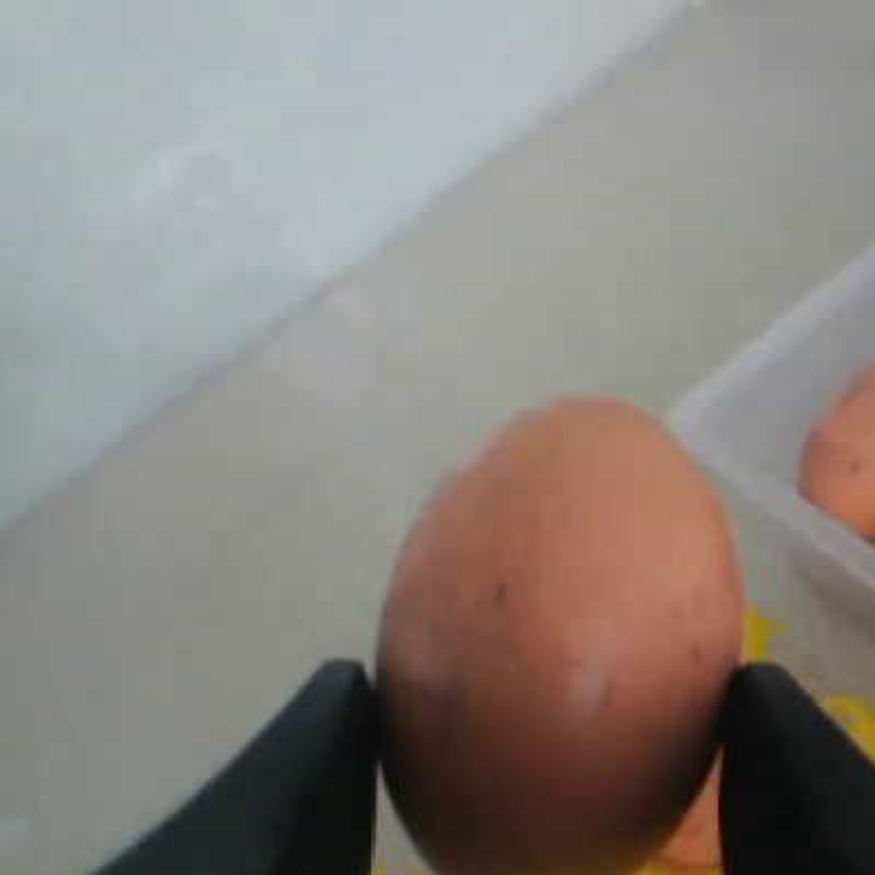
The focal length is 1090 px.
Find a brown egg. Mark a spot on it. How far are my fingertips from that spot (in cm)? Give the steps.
Where the fingertips would meet: pixel (555, 738), depth ≈ 12.0 cm
Brown egg: pixel (566, 615), depth ≈ 10.4 cm
Forward = object depth - fingertip depth = 10.4 - 12.0 = -1.6 cm
Right of the fingertips ≈ 0.1 cm
Down from the fingertips ≈ -1.6 cm
Distance = √(forward² + right² + down²) = √((-1.6)² + 0.1² + (-1.6)²) = 2.3 cm
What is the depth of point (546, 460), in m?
0.116
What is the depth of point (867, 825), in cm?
8.5
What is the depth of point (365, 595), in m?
0.426
